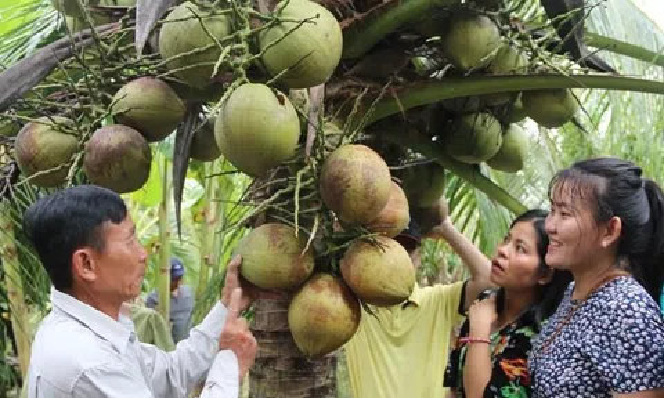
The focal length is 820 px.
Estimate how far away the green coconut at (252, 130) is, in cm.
124.4
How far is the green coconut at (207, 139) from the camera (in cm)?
175.8
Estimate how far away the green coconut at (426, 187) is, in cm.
208.8
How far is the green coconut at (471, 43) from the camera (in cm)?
158.3
